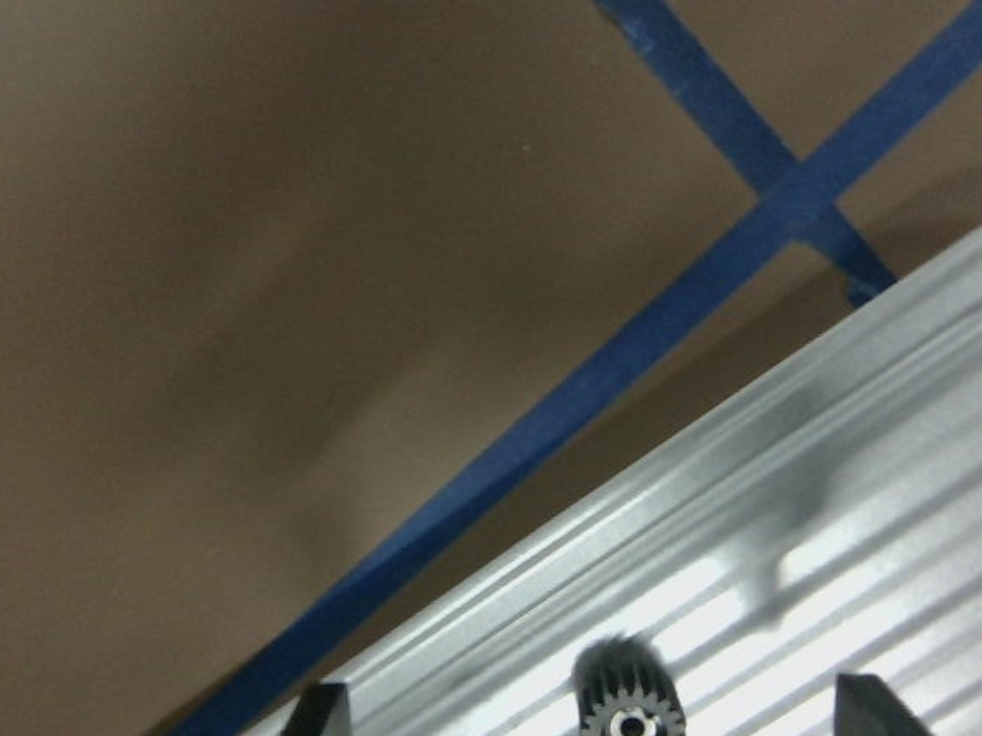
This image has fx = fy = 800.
how far the smaller black gear from gripper fingers
Report lengths in centimeters. Round it. Number only.

1

how far the ribbed metal tray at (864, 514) from gripper fingers
Report lengths in centimeters. Round it. Number only.

7

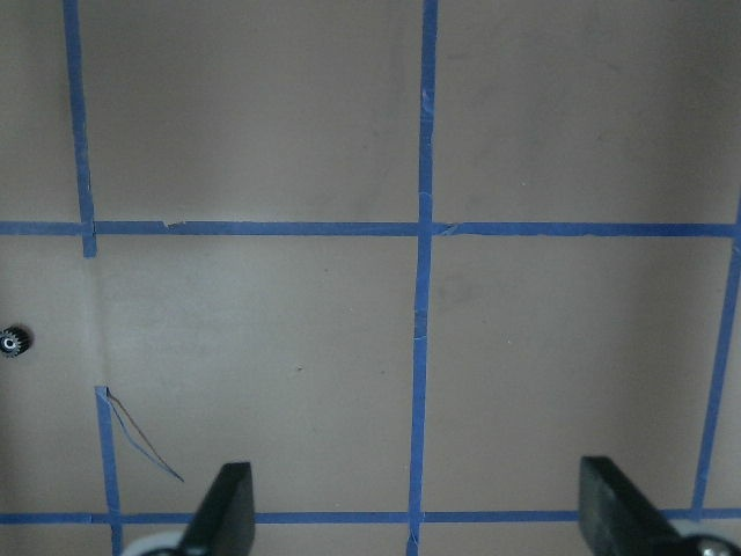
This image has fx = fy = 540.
how far the smaller black gear from gripper fingers
Report lengths in centimeters. Round it. Number only.

37

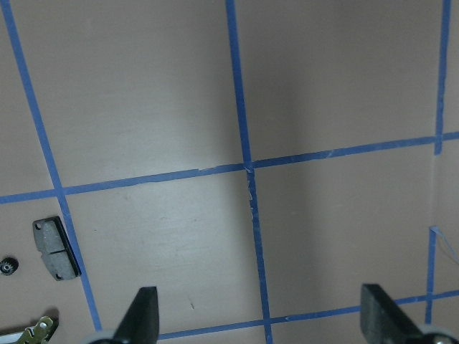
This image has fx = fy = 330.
how far the smaller black gear from gripper fingers
Report lengths in centimeters. Round it. Number only.

41

